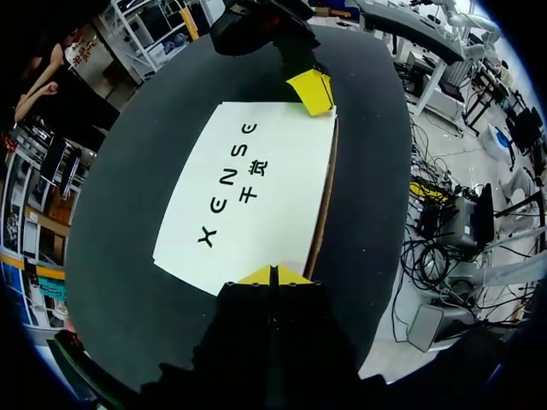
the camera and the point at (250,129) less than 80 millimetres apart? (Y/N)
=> N
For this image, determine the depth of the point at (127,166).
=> Estimated at 249 millimetres.
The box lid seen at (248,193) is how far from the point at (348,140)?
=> The distance is about 145 millimetres.
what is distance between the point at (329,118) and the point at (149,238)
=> 257 millimetres or so.
